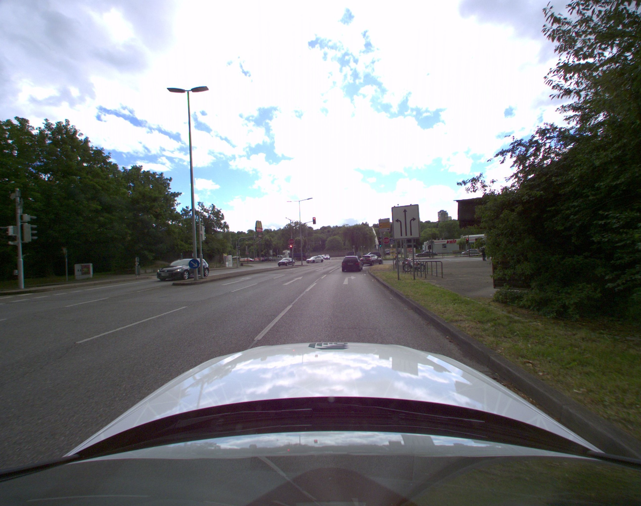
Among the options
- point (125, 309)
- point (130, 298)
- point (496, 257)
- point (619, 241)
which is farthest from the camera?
point (130, 298)

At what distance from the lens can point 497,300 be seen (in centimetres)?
606

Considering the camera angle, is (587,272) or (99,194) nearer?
(587,272)

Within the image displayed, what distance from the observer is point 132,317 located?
20.2 ft

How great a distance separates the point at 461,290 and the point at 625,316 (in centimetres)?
404

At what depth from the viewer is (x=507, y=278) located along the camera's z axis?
669 cm

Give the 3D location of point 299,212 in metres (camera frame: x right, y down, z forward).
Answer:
(-4.41, -6.71, 41.71)

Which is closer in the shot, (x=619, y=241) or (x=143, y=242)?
(x=619, y=241)

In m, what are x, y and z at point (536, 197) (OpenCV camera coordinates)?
(4.84, -1.23, 5.48)

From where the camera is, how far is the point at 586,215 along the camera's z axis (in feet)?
14.7

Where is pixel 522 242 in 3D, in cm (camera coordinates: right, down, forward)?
(434, -19, 528)

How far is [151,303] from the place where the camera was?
26.8ft

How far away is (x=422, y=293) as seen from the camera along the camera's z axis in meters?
7.59

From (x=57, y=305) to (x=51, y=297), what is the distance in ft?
10.2

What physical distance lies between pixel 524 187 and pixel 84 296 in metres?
15.3

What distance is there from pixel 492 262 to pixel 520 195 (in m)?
1.65

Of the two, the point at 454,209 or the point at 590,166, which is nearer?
the point at 590,166

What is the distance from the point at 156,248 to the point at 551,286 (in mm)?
33844

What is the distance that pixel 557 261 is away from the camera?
4.97 meters

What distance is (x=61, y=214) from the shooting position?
2048 cm

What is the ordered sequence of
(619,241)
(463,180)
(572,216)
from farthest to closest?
(463,180) → (572,216) → (619,241)

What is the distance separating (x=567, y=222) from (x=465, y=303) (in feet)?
8.55

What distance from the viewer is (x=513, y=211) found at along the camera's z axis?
18.4 ft
